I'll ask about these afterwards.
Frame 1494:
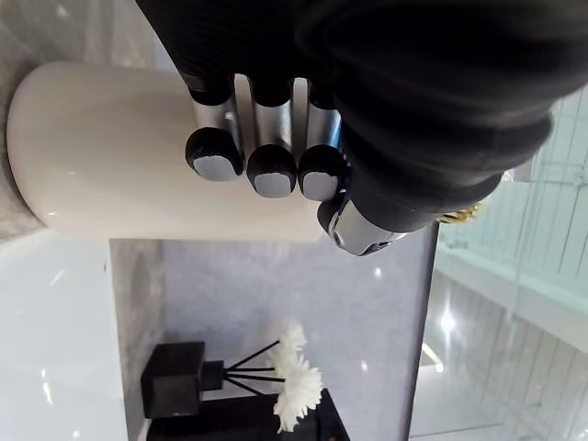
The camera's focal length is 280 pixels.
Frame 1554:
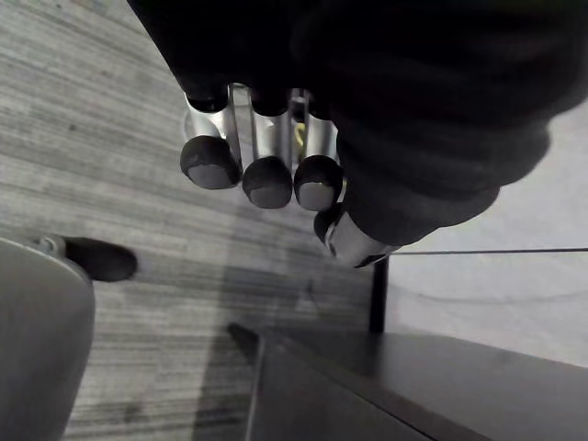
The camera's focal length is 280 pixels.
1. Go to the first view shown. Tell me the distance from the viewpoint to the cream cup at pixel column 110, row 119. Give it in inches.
4.8 in.
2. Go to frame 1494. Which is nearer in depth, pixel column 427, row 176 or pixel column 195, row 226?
Pixel column 427, row 176.
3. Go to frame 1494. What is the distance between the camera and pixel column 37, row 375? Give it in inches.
5.3 in.
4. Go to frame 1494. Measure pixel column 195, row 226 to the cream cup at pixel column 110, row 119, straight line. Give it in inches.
2.3 in.
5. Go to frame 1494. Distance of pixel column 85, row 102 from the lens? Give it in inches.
4.7 in.
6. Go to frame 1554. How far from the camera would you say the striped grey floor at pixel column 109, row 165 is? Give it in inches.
20.5 in.
